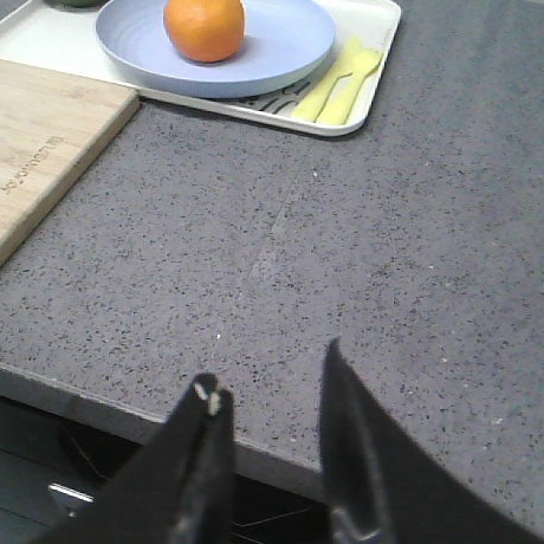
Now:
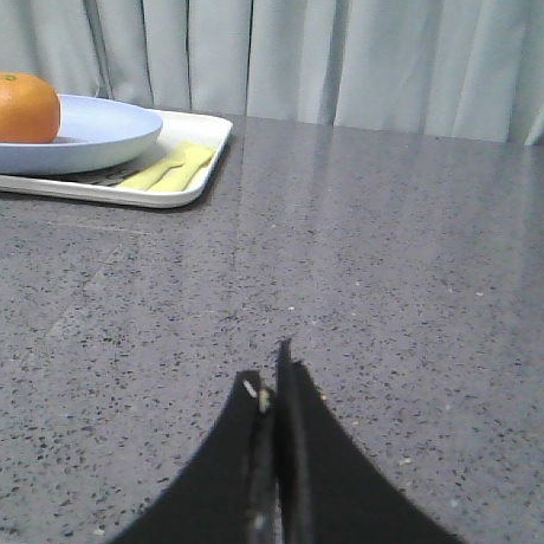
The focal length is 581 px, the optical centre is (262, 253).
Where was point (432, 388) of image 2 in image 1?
[532, 361]
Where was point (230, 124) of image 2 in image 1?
[398, 9]
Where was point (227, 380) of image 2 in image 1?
[375, 334]
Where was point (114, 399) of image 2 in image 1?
[297, 340]
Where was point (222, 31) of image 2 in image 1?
out of view
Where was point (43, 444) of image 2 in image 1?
[255, 370]
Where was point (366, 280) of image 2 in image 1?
[501, 239]
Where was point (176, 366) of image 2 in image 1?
[339, 316]
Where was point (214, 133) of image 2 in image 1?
[383, 21]
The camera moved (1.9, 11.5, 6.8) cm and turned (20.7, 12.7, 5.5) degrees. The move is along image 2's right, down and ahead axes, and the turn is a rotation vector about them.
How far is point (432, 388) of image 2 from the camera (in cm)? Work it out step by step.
In image 1: (532, 361)
Lens distortion: small
Corrected for the turn = (532, 361) rotated by (-20.7, -12.7, -5.5) degrees = (431, 562)
Shift in y = 562 - 388 = 174 px
Pixels from centre = 562 - 253 = 309 px
Depth = (focal length * move down - pixels from centre * move ahead) / shift = (581 * 11.5 - 309 * 6.8) / 174 = (6681.5 - 2101.2) / 174 = 4580.3 / 174 = 26.3 cm
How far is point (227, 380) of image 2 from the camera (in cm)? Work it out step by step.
In image 1: (375, 334)
Lens distortion: small
Corrected for the turn = (375, 334) rotated by (-20.7, -12.7, -5.5) degrees = (268, 560)
Shift in y = 560 - 380 = 180 px
Pixels from centre = 560 - 253 = 307 px
Depth = (focal length * move down - pixels from centre * move ahead) / shift = (581 * 11.5 - 307 * 6.8) / 180 = (6681.5 - 2087.6) / 180 = 4593.9 / 180 = 25.5 cm
